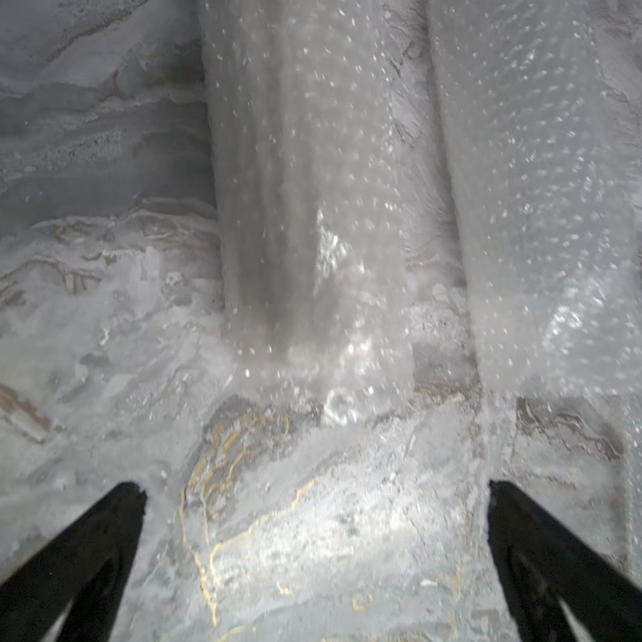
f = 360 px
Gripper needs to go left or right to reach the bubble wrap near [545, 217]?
right
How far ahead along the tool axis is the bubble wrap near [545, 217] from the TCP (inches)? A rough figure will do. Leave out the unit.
6
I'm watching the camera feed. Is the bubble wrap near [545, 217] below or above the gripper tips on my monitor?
above
